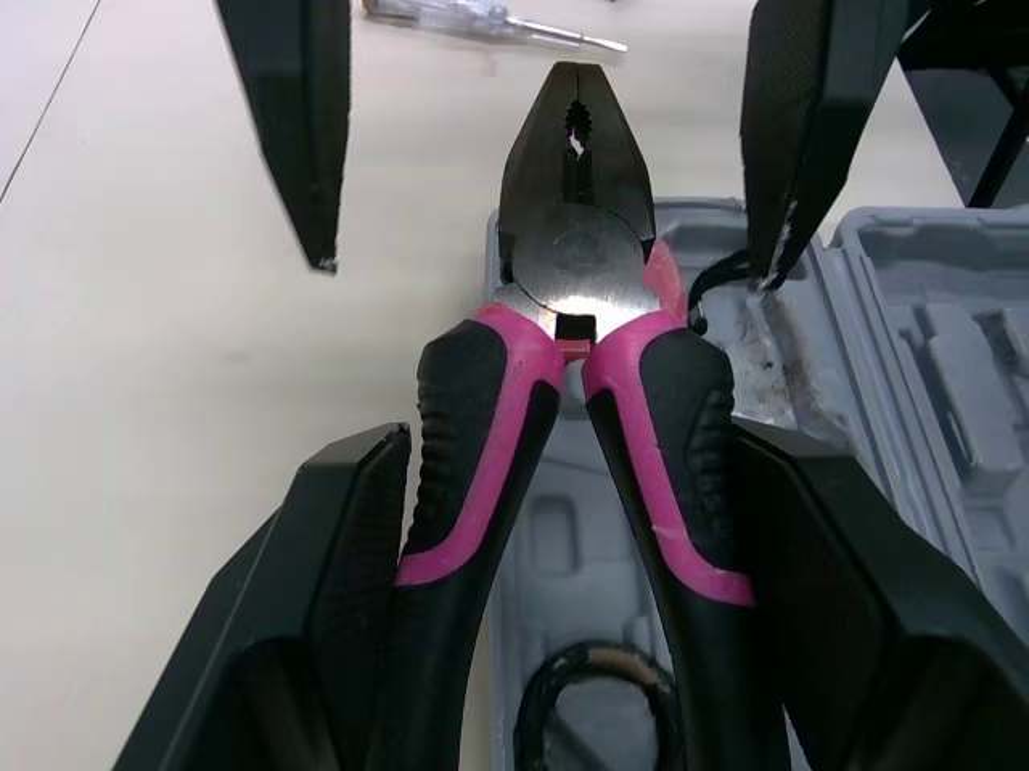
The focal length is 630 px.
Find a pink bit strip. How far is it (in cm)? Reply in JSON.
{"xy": [534, 357], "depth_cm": 8.7}
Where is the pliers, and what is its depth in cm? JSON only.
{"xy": [573, 297], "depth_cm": 9.3}
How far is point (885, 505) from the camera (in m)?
0.062
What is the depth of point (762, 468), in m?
0.072
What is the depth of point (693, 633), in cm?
6.9
